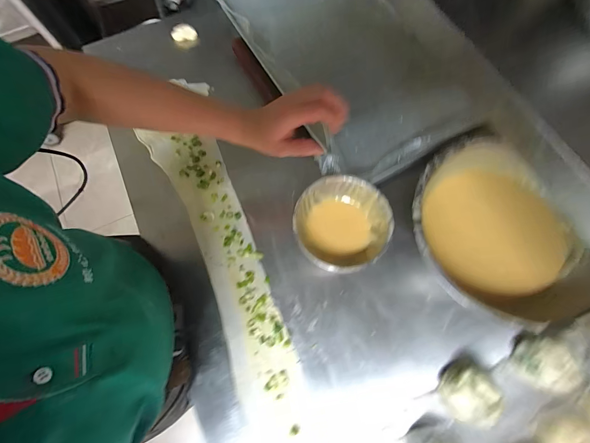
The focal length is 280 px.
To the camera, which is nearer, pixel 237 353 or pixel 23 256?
pixel 23 256

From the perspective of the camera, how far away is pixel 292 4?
0.744m

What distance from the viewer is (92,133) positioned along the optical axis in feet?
5.153

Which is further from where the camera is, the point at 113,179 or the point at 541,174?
the point at 113,179

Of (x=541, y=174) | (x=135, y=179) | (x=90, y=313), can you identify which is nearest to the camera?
(x=90, y=313)

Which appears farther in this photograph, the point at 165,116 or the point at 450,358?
the point at 450,358

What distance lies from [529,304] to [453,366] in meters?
0.170

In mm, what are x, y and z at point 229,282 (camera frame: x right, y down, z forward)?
(-123, 116, 521)

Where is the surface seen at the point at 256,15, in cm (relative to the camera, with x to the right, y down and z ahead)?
(-10.3, -55.1, 74.6)

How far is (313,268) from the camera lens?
536mm

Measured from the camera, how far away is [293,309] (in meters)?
0.506

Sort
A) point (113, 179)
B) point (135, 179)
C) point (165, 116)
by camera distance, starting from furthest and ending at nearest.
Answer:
point (113, 179) → point (135, 179) → point (165, 116)

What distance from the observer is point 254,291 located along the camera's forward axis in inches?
20.11

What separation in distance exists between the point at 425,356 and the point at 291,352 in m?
0.229

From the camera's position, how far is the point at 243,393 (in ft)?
1.501

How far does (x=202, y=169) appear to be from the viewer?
59.2 centimetres

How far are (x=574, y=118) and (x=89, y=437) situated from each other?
1.976ft

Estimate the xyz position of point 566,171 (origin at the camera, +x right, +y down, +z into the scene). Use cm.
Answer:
(25.8, -4.7, 26.8)

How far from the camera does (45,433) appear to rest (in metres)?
0.169

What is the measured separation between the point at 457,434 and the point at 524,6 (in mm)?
589

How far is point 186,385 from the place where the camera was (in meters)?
0.450

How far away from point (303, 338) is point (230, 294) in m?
0.156

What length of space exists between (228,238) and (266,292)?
13.0cm
